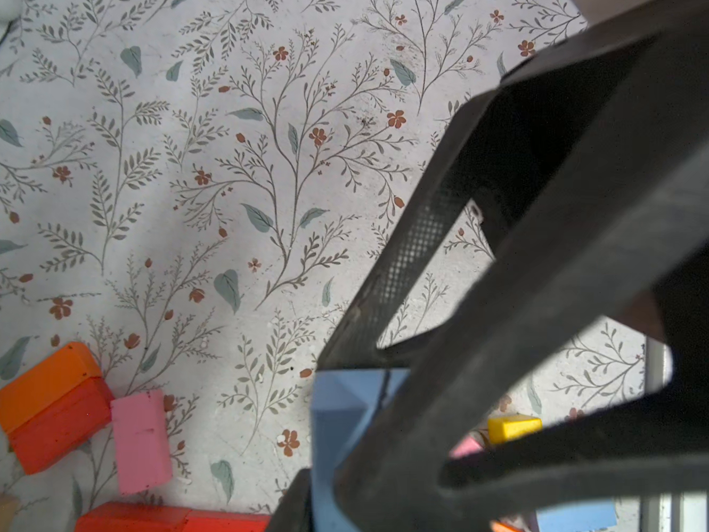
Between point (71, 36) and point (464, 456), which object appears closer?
point (464, 456)

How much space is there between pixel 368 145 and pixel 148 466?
28.1 cm

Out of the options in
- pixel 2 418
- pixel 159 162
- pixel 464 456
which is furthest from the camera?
pixel 159 162

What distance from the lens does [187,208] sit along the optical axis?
0.31m

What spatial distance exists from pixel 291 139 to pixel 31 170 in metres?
0.21

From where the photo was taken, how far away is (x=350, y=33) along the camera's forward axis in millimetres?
354

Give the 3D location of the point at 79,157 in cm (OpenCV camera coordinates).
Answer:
(-22.5, -8.3, 32.2)

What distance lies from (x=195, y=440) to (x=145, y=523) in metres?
0.05

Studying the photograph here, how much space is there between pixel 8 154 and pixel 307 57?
259 millimetres

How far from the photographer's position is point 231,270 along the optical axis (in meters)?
0.29

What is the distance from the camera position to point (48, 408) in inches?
10.11

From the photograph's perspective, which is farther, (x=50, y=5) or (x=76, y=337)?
(x=50, y=5)

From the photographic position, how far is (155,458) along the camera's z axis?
0.25 metres

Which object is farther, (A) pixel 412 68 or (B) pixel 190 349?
(A) pixel 412 68

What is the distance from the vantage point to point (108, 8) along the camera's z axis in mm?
360

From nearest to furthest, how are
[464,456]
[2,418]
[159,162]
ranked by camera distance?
[464,456] → [2,418] → [159,162]

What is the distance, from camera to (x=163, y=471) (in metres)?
0.24

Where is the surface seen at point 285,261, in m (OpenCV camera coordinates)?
(-0.055, -0.003, 0.297)

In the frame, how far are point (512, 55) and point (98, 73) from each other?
1.255 ft

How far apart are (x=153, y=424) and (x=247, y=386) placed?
6.2 centimetres

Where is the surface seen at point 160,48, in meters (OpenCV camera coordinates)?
(-0.173, -0.183, 0.349)

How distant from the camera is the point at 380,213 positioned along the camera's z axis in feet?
1.01

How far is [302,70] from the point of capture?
343 mm
